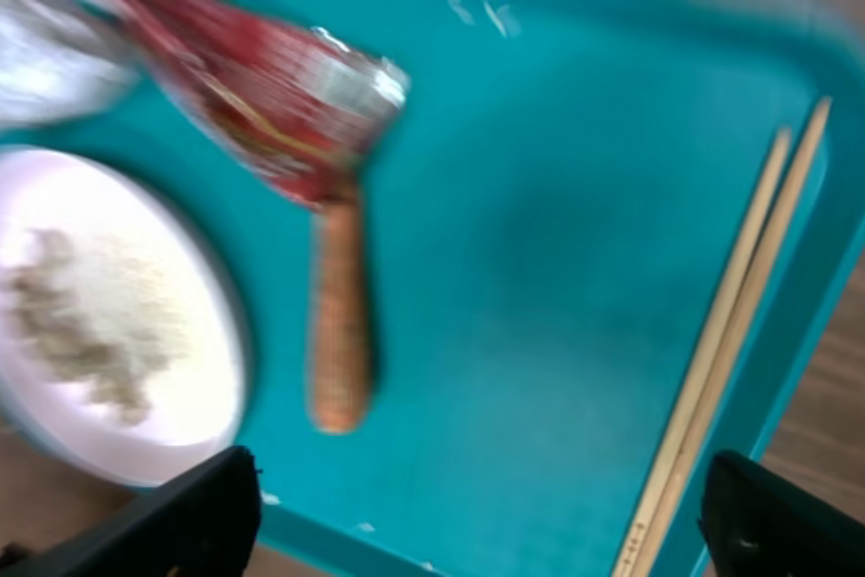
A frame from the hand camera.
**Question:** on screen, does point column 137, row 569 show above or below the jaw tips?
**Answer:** below

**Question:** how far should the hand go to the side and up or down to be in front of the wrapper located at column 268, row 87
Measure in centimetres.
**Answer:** left: 8.4 and up: 5.8

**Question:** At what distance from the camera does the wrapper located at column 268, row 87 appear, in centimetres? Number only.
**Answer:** 20.3

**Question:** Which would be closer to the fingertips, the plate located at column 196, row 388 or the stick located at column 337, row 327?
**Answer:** stick

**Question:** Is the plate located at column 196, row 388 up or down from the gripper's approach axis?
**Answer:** down

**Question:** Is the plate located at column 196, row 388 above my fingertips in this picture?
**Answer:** yes

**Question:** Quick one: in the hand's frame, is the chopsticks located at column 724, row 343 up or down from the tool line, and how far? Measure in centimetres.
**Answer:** down: 3.1

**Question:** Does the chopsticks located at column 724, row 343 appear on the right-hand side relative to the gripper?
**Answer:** yes

